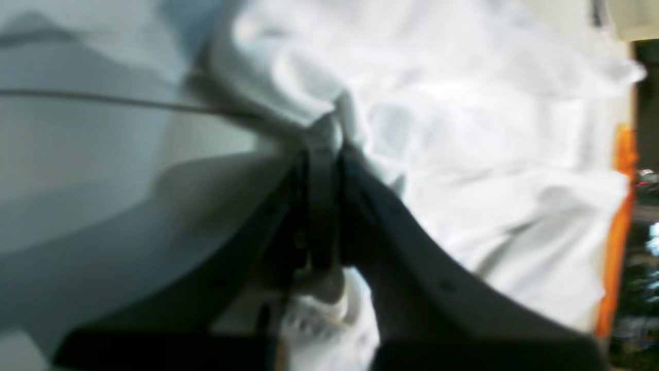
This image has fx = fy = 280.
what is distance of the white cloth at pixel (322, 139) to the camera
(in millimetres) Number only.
113
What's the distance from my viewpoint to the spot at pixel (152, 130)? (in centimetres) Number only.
9.2
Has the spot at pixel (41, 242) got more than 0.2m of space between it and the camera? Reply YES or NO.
NO
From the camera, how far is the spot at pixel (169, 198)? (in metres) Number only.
0.097
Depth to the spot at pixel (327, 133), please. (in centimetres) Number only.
11.4
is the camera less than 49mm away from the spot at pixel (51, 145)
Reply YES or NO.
NO
